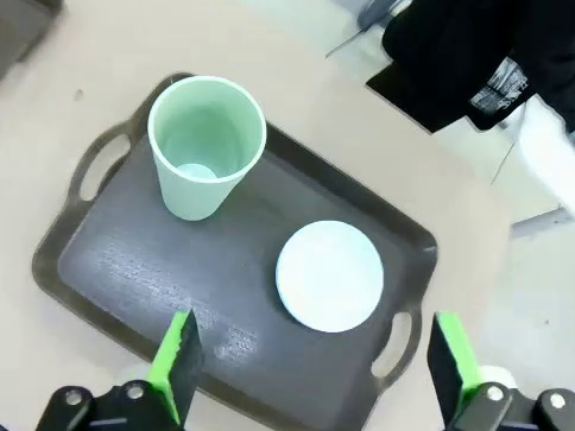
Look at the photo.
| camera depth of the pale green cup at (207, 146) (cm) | 42.1 |
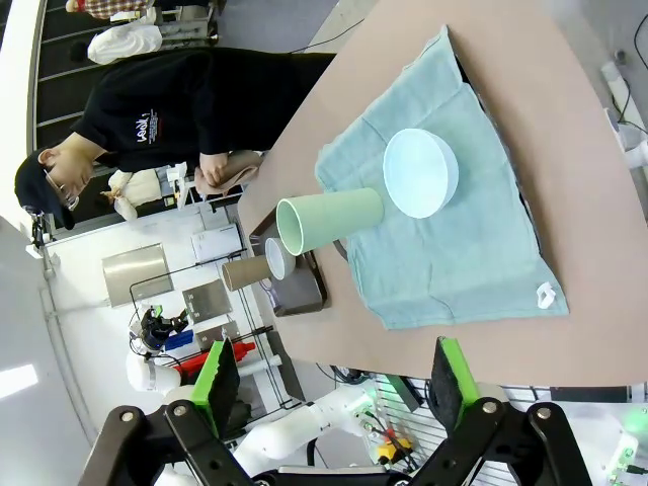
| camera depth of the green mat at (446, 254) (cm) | 50.2 |
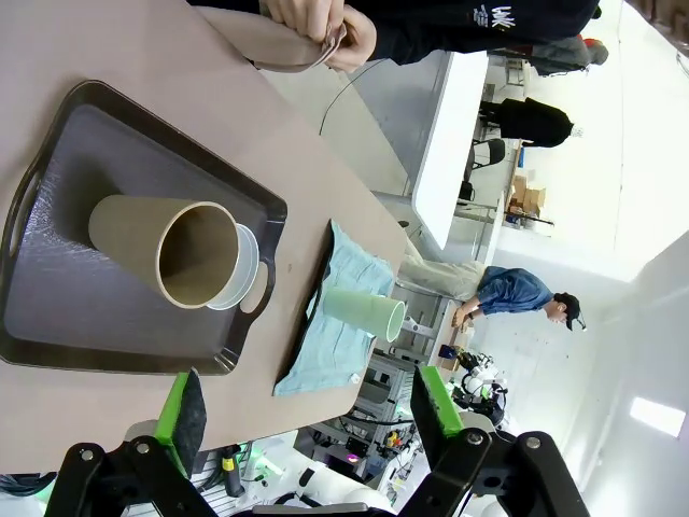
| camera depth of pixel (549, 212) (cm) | 439.9 |
